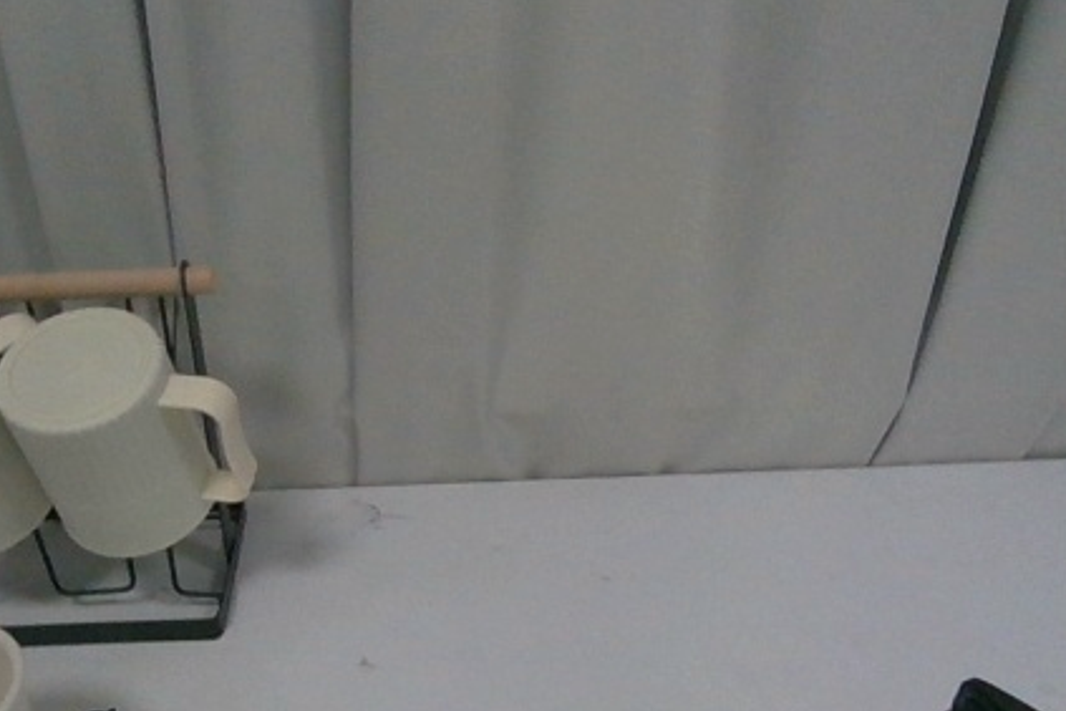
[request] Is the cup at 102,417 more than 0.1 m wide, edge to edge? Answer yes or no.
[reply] No
